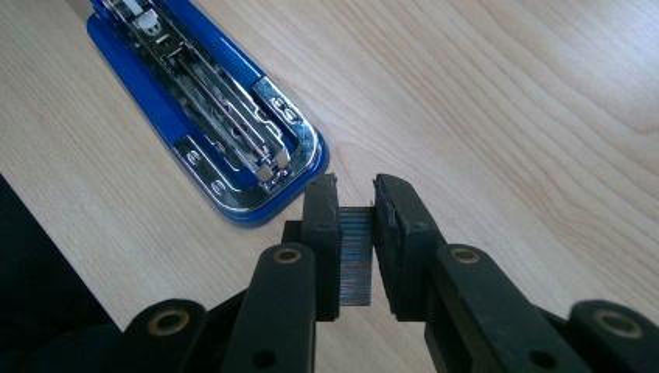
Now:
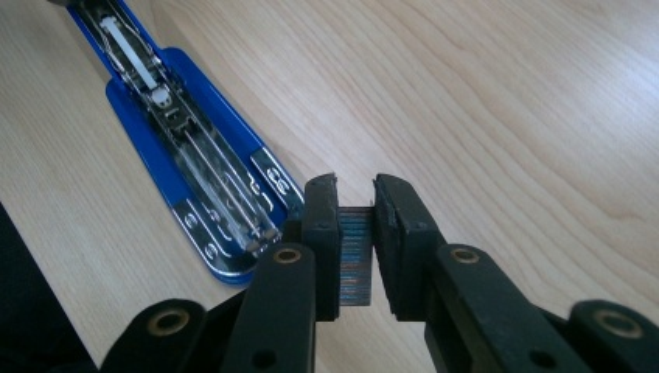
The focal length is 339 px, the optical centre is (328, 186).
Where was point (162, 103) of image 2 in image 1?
[150, 29]
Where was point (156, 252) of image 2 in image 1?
[159, 197]
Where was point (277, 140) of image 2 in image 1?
[278, 73]
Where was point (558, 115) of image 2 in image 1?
[578, 29]
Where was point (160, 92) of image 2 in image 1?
[148, 18]
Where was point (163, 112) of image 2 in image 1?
[153, 39]
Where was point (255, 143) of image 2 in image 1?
[255, 75]
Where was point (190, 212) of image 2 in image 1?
[192, 148]
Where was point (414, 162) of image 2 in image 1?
[426, 87]
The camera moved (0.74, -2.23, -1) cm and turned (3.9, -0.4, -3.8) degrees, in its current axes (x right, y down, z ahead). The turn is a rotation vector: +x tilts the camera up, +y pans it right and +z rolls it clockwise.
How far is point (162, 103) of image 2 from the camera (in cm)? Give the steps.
In image 1: (150, 29)
Lens distortion: small
Without the rotation = (150, 29) rotated by (-3.9, 0.4, 3.8) degrees = (168, 46)
Disparity in y = 46 − 103 = -57 px
Pixels from centre = 46 − 186 = -140 px
Depth = (focal length × move down − pixels from centre × move ahead) ÷ disparity = (339 × (-2.23) − (-140) × (-1)) ÷ (-57) = (-755.97 − 140) ÷ (-57) = -895.97 ÷ (-57) = 15.7 cm
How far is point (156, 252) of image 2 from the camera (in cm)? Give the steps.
In image 1: (159, 197)
Lens distortion: small
Without the rotation = (159, 197) rotated by (-3.9, 0.4, 3.8) degrees = (160, 209)
Disparity in y = 209 − 252 = -43 px
Pixels from centre = 209 − 186 = 23 px
Depth = (focal length × move down − pixels from centre × move ahead) ÷ disparity = (339 × (-2.23) − 23 × (-1)) ÷ (-43) = (-755.97 − (-23)) ÷ (-43) = -732.97 ÷ (-43) = 17.0 cm
